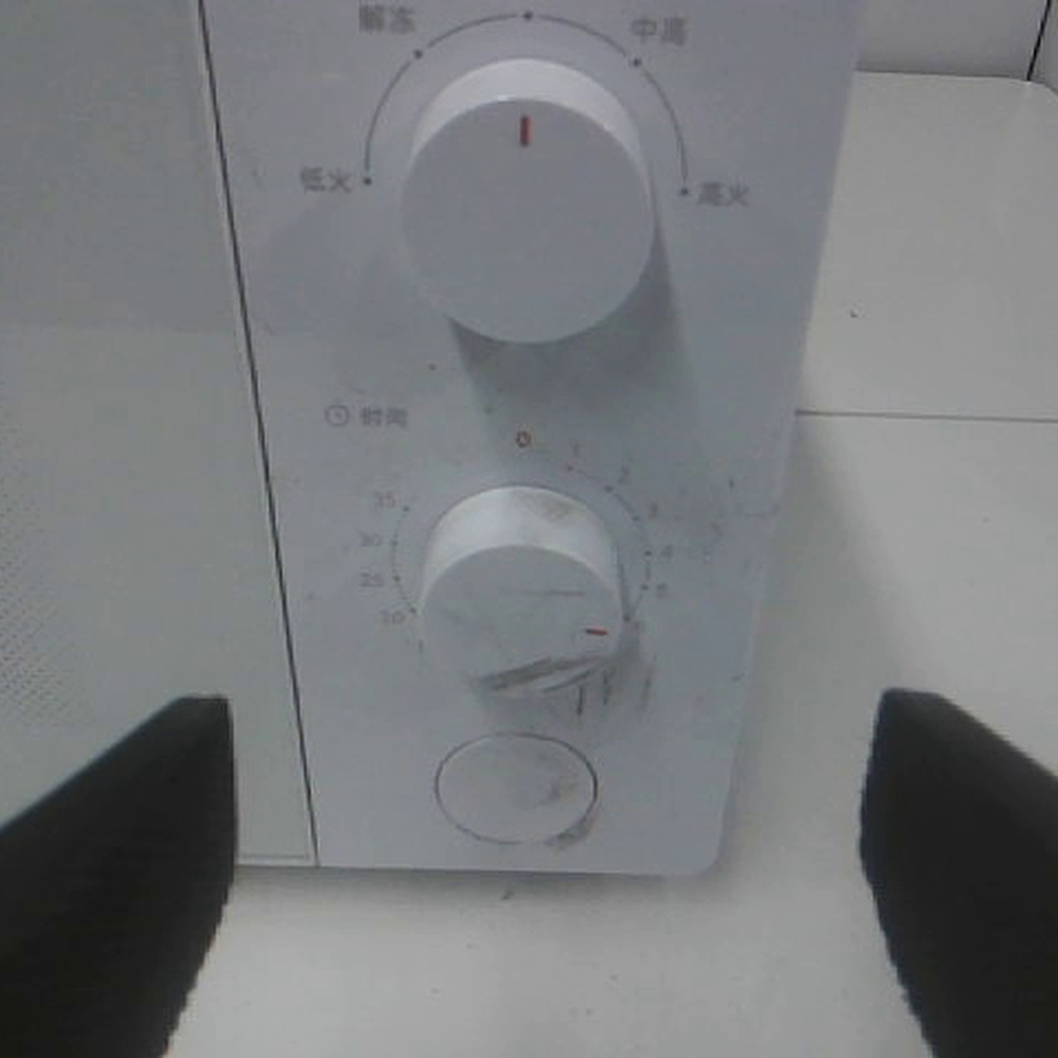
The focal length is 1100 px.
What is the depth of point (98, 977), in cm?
8.6
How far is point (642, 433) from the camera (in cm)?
19.4
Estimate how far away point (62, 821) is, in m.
0.09
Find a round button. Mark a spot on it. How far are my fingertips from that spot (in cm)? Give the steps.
Where the fingertips would meet: pixel (552, 772), depth ≈ 12.0 cm
Round button: pixel (519, 790), depth ≈ 24.5 cm
Forward = object depth − fingertip depth = 24.5 − 12.0 = 12.5 cm
Right of the fingertips ≈ -0.7 cm
Down from the fingertips ≈ 3.6 cm
Total distance = √(forward² + right² + down²) = √(12.5² + (-0.7)² + 3.6²) = 13.0 cm
